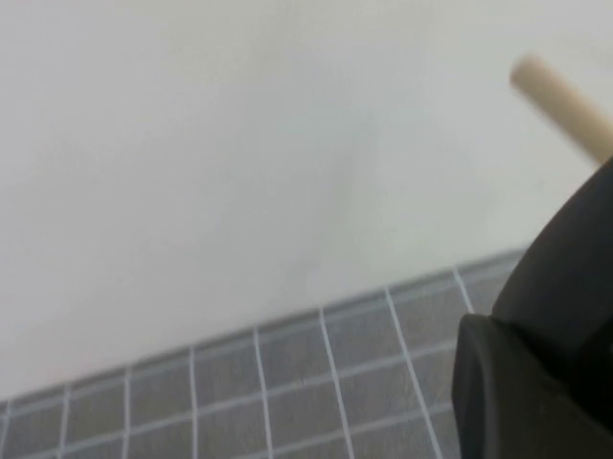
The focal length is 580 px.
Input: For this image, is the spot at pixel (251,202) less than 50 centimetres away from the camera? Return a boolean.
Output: True
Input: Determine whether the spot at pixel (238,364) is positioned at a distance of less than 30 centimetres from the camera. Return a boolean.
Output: False
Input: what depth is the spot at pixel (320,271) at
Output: 39.6 centimetres
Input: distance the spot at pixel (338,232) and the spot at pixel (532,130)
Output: 13.0 centimetres
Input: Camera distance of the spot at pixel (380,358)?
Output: 38.0 centimetres
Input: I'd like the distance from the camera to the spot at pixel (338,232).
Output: 37.5 centimetres
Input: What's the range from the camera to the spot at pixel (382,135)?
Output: 32.8 centimetres
